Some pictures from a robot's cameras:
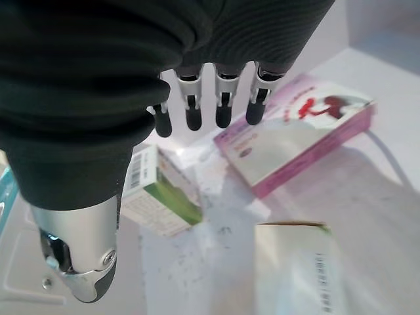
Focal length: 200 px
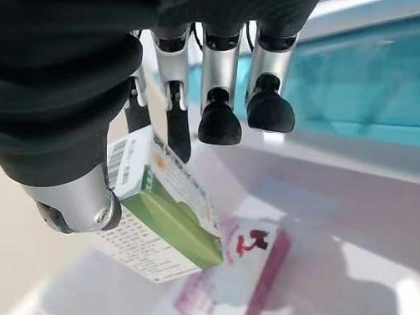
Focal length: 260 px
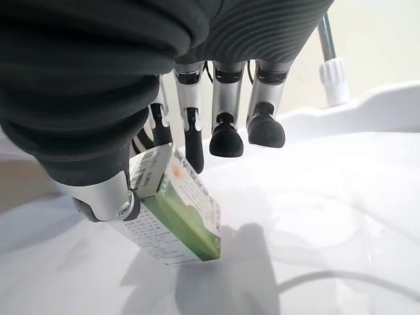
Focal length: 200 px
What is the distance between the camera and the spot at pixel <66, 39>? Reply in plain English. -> 33 mm, roughly.
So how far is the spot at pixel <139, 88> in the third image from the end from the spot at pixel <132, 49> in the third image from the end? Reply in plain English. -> Close to 9 mm.
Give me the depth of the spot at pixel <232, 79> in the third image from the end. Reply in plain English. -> Depth: 108 mm.
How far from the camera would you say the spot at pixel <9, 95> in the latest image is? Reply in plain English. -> Estimated at 37 mm.
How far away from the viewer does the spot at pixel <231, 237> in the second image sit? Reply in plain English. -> Its depth is about 308 mm.
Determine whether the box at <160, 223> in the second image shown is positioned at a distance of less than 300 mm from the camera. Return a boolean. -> True
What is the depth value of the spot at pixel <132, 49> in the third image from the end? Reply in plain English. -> Roughly 42 mm from the viewpoint.
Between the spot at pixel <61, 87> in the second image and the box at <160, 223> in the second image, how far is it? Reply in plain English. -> My estimate is 83 mm.
